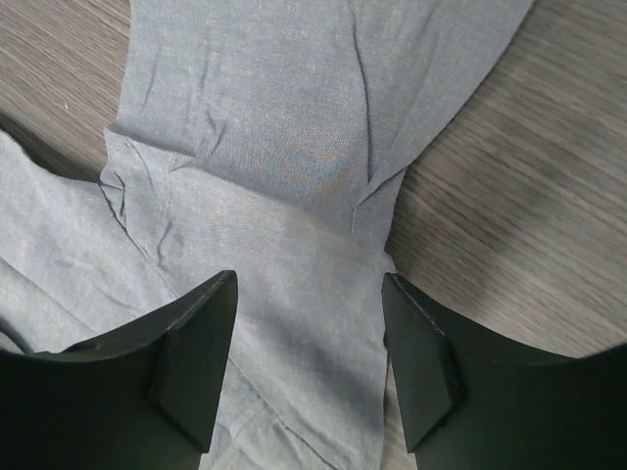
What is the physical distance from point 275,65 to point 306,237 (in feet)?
0.254

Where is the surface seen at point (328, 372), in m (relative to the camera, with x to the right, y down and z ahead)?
(0.007, 0.069, 0.191)

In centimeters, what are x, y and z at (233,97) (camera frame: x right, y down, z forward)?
(-3.7, -6.3, 17.6)

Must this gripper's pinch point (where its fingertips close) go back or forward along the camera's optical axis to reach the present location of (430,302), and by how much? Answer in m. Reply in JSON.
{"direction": "back", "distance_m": 0.040}

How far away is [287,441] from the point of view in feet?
0.685

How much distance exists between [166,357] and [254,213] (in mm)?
113

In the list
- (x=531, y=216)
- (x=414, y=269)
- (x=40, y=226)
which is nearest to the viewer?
(x=531, y=216)

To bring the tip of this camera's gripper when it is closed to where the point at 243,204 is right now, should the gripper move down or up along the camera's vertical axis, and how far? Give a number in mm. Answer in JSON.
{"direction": "up", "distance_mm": 33}

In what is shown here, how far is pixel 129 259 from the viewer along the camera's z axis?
21.8 cm

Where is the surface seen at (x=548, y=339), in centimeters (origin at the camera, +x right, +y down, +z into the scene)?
(9.5, 4.3, 15.4)

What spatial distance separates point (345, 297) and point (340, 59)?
0.341 feet

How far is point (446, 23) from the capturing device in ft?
0.461

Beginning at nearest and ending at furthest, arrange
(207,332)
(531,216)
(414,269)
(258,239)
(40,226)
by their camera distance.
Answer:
(207,332) → (531,216) → (414,269) → (258,239) → (40,226)

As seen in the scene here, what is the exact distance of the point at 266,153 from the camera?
0.177m

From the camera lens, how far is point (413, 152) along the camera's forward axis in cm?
15.6

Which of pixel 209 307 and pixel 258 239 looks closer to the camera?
pixel 209 307

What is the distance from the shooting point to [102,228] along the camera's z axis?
220mm

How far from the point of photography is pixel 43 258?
24.4 cm

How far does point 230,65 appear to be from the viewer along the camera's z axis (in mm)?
173

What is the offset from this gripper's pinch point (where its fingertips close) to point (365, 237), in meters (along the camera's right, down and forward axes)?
(0.025, -0.017, 0.021)

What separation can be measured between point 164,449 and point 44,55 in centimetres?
23.1

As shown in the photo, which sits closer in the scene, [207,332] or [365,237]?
[207,332]

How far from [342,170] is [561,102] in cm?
8.5

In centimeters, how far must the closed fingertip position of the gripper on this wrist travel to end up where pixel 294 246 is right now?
3.6

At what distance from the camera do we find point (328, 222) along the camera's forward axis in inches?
6.86

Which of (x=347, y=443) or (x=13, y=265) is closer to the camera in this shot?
(x=347, y=443)

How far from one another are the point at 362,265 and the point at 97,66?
175mm
